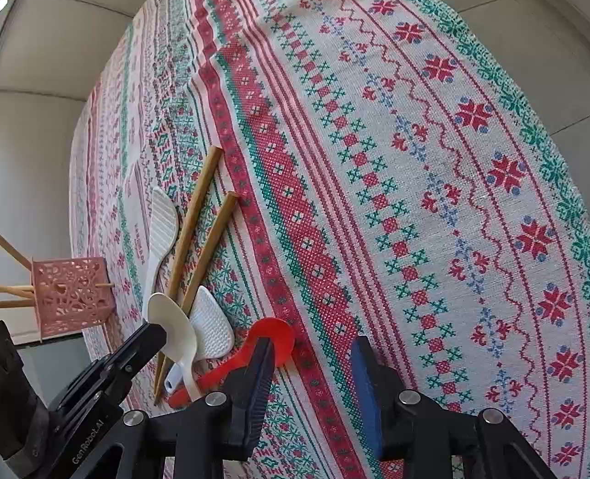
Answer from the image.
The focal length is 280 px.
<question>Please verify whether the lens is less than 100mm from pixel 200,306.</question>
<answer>No.</answer>
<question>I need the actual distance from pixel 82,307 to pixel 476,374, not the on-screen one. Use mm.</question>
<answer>349mm.</answer>
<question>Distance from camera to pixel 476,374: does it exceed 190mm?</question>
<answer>No.</answer>
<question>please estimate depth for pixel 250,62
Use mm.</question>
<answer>161mm.</answer>
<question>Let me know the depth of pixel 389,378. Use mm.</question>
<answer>85mm.</answer>
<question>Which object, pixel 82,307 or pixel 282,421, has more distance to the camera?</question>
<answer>Pixel 82,307.</answer>
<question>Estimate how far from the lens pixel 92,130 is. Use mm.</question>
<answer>377mm.</answer>
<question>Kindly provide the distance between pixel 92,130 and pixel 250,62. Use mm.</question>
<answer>401mm.</answer>
